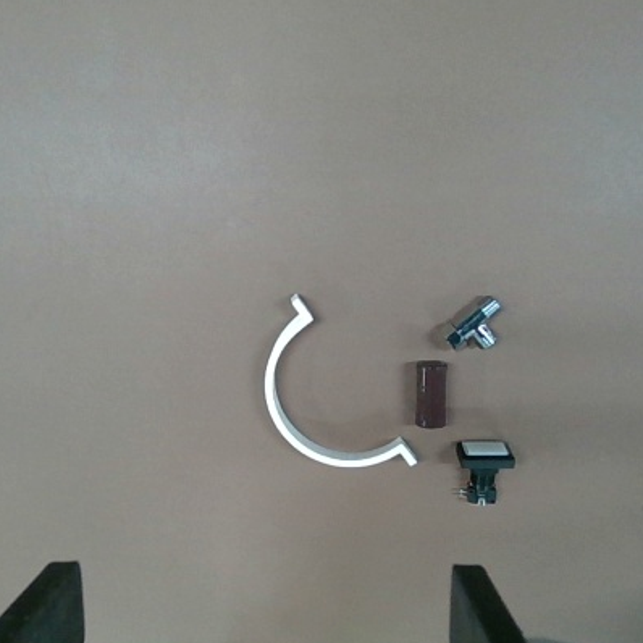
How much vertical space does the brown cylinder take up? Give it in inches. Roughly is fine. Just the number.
1
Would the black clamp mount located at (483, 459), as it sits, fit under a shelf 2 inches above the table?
Yes
